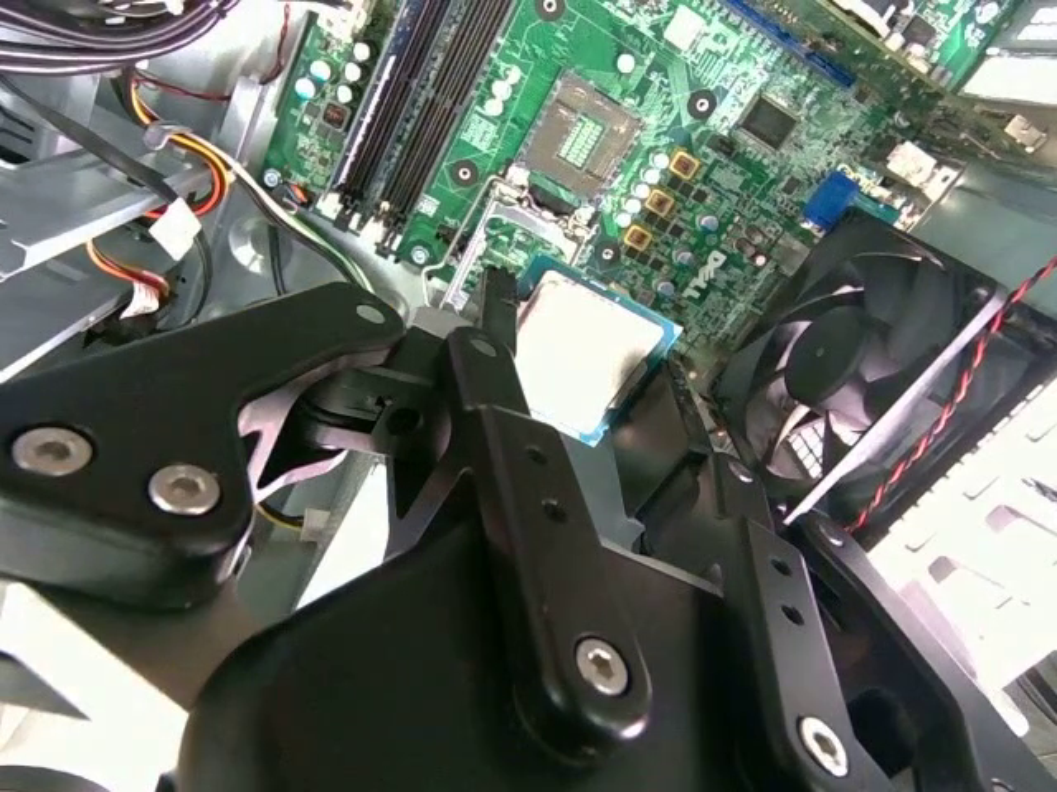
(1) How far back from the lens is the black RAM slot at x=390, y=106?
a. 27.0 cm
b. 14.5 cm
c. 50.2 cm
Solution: a. 27.0 cm
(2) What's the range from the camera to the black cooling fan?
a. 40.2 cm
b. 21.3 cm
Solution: b. 21.3 cm
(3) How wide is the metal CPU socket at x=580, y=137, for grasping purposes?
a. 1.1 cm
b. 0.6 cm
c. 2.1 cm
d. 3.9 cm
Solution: d. 3.9 cm
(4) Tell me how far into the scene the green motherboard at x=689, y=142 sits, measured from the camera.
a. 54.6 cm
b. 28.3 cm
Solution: b. 28.3 cm
